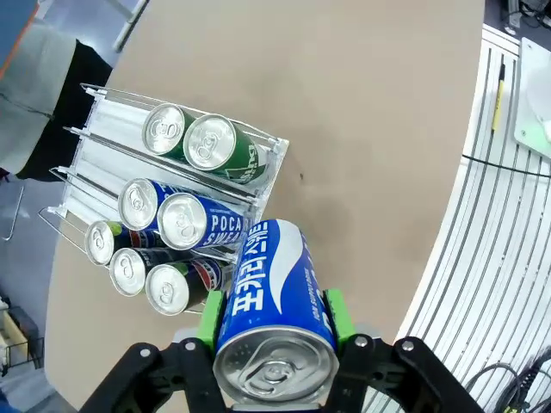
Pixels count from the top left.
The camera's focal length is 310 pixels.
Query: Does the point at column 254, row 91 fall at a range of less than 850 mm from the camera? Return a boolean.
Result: True
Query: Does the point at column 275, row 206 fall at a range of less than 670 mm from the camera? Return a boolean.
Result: True
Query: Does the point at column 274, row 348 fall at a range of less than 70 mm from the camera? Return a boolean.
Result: False
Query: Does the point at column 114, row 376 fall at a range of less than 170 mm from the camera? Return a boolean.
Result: True
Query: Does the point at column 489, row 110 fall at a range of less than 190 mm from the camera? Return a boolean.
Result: False
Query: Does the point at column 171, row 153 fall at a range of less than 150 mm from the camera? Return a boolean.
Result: False
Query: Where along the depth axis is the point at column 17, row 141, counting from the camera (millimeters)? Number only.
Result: 473
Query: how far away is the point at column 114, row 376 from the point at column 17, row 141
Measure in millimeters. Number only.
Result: 655
